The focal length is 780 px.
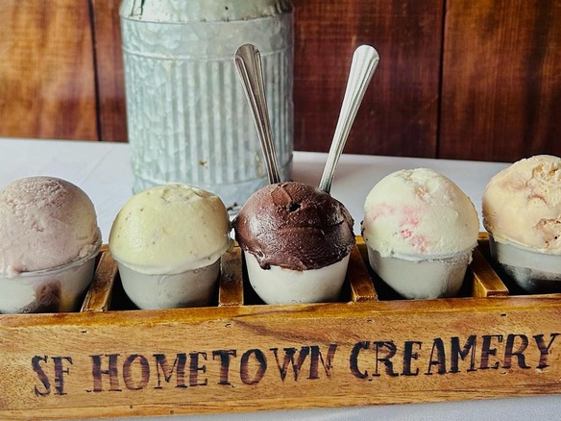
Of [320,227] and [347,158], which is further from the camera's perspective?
[347,158]

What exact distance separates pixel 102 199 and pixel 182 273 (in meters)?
0.49

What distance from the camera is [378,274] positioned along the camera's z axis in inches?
24.2

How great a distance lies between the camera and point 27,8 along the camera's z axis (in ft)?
4.63

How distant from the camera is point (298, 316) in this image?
0.55 meters

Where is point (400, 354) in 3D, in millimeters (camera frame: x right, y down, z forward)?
(87, 105, 567)

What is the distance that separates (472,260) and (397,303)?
4.0 inches

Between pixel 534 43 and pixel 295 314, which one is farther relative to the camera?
pixel 534 43

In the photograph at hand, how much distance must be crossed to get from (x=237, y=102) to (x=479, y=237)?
1.17 feet

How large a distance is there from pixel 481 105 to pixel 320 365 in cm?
94

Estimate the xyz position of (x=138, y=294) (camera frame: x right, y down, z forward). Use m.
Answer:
(-0.11, 0.06, 0.58)

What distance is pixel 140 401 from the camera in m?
0.57

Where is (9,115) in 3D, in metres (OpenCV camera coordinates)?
(-0.53, -0.18, 1.50)

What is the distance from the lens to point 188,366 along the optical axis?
22.0 inches

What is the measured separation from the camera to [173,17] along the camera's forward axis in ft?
2.82

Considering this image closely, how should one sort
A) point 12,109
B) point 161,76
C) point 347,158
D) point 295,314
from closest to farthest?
point 295,314 < point 161,76 < point 347,158 < point 12,109

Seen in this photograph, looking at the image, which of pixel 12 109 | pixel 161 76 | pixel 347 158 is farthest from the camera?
pixel 12 109

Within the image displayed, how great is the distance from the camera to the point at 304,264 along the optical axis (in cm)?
56

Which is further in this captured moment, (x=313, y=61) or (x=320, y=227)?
(x=313, y=61)

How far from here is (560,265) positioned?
60cm

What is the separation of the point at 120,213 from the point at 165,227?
0.05 metres

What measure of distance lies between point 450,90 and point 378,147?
165 mm

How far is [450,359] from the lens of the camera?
571 millimetres
